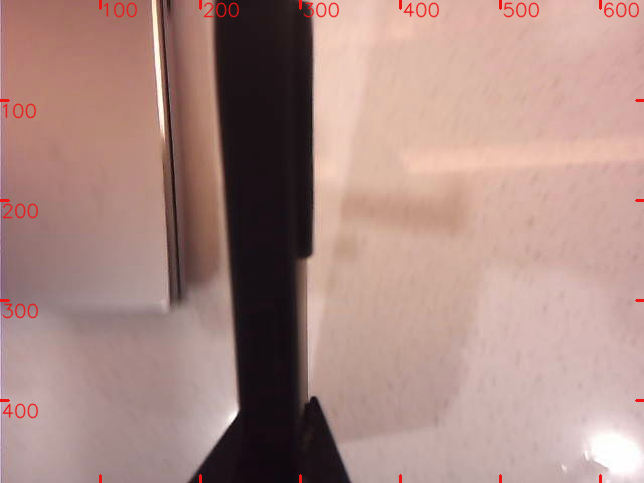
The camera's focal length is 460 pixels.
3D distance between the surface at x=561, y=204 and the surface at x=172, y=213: 5.9 inches
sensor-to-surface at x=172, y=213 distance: 7.3 inches
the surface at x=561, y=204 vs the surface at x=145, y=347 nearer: the surface at x=561, y=204
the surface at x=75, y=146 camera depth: 7.5 inches
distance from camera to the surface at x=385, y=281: 7.2 inches
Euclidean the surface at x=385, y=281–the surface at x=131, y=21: 5.7 inches
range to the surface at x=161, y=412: 8.2 inches
